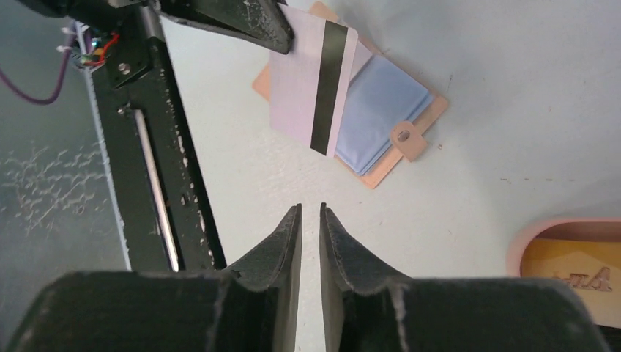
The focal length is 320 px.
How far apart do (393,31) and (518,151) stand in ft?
0.51

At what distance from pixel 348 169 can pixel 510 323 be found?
0.897 ft

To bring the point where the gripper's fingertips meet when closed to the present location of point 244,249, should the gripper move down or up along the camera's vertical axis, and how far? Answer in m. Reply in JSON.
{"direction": "down", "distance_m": 0.062}

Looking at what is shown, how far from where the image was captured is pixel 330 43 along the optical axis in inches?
6.38

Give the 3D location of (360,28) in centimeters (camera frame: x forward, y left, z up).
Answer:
(31.2, -4.7, 14.6)

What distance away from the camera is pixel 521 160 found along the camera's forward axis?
0.26m

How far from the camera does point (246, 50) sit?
35.7cm

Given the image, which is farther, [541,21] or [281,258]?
[541,21]

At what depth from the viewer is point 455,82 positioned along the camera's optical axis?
277 mm

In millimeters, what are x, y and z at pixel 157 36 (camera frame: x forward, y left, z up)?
(406, 202, 181)

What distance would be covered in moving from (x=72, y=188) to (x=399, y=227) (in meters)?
0.44

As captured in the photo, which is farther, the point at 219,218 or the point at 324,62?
the point at 219,218

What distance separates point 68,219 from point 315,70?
0.45 meters

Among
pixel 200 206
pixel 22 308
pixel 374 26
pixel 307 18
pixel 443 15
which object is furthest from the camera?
pixel 22 308

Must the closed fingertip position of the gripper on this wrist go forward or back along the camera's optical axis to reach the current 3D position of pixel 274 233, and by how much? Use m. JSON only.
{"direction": "back", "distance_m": 0.041}

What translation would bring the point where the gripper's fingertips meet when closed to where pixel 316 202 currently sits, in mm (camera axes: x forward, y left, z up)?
(165, -5, -10)

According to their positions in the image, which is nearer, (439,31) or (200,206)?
(439,31)

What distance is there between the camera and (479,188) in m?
0.27

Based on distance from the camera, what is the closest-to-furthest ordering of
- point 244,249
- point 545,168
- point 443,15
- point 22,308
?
point 545,168 < point 443,15 < point 244,249 < point 22,308

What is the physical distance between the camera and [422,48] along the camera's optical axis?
11.40 inches

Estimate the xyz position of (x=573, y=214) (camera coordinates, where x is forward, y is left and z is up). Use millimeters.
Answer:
(241, -201, -30)

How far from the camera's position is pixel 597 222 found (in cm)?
22.7

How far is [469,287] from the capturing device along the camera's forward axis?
0.03m

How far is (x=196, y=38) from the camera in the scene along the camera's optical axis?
1.261 ft

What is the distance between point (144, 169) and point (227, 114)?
132 mm

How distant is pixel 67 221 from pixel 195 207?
221 millimetres

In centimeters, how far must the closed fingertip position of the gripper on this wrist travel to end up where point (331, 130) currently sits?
6.0
